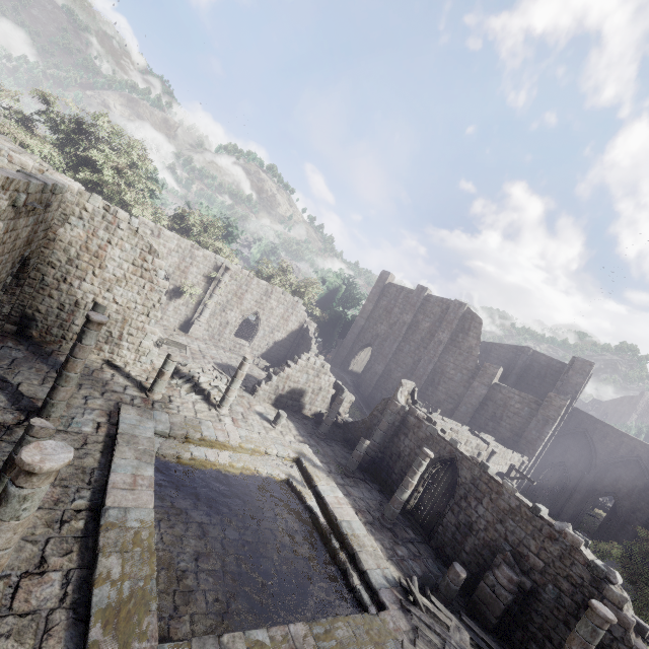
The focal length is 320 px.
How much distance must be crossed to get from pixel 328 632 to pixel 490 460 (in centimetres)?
1703

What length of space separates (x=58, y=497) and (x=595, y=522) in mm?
46737

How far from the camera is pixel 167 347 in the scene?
2203 centimetres

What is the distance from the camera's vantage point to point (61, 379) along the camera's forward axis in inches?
401

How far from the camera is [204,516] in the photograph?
10.6m

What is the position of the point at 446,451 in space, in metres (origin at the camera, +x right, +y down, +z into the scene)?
(6.34, 6.60, 16.83)

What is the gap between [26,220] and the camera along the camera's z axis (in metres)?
10.4

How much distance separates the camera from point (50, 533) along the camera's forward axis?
24.5 ft

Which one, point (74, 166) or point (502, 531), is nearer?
point (502, 531)

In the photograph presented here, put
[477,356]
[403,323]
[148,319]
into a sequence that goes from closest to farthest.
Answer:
1. [148,319]
2. [477,356]
3. [403,323]

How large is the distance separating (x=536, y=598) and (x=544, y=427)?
1491 centimetres

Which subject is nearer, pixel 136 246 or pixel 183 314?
pixel 136 246

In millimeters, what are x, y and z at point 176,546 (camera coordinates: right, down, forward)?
(-4149, 6231, 9125)

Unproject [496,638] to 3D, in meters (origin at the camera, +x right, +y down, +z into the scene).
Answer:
(6.39, 11.67, 12.07)

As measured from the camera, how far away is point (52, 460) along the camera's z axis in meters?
4.43

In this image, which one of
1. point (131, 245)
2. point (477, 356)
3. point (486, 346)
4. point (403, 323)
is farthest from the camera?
point (486, 346)

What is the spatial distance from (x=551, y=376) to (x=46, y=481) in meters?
39.1

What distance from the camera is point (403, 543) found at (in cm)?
1449

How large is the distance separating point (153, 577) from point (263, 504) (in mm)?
5542

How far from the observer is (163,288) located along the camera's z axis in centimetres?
1658

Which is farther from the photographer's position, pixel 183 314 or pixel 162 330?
pixel 183 314

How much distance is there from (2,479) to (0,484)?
0.12 metres

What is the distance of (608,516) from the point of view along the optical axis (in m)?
28.8
